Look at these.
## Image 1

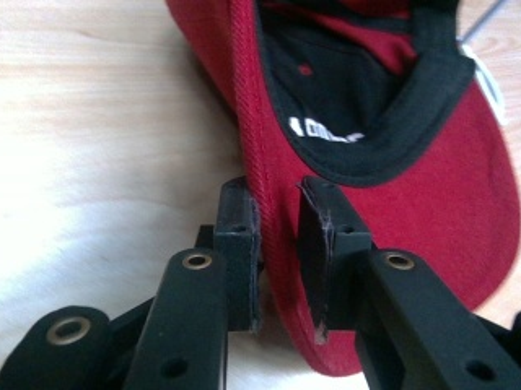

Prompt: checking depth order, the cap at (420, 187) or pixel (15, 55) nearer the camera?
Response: Pixel (15, 55)

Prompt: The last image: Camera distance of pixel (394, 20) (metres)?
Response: 0.25 m

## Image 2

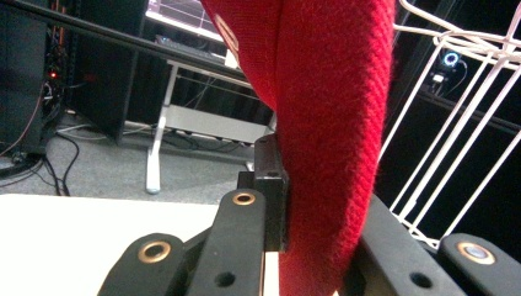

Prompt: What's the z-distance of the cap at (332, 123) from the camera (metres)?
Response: 0.06 m

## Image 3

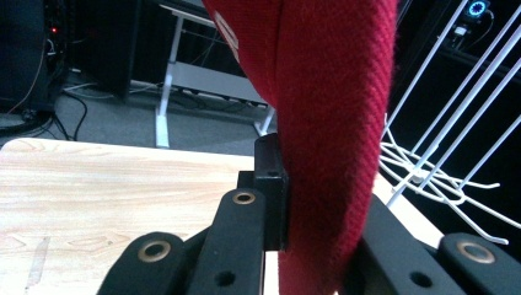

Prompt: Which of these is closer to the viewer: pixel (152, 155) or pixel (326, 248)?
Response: Pixel (326, 248)

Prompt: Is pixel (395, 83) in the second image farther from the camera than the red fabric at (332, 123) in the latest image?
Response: Yes

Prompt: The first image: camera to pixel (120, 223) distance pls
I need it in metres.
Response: 0.13 m

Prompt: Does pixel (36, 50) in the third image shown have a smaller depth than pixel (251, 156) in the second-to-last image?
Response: Yes

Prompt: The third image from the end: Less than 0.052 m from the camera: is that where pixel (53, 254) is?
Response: No

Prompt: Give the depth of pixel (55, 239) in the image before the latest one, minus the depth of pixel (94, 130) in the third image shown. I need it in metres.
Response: -0.99 m

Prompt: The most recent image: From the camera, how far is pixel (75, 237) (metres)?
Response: 0.29 m

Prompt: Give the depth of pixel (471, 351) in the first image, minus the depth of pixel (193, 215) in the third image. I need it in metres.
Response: -0.33 m

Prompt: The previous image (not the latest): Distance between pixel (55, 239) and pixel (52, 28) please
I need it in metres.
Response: 1.31 m

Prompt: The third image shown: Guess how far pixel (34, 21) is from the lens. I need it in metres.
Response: 1.02 m

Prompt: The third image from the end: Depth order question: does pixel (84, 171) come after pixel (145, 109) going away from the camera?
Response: No

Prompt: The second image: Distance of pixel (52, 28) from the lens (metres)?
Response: 1.24 m

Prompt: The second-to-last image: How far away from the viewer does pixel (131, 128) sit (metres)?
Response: 1.84 m

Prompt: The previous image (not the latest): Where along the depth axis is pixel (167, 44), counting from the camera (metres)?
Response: 1.27 m

